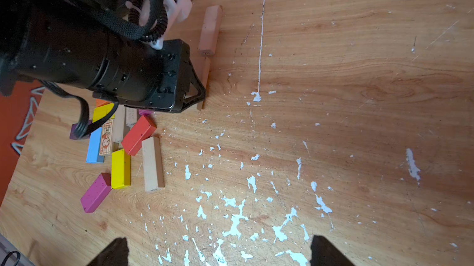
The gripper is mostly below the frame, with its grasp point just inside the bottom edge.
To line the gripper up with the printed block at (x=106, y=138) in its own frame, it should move 0.208m left and 0.094m down.
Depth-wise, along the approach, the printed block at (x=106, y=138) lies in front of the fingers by 0.267m.
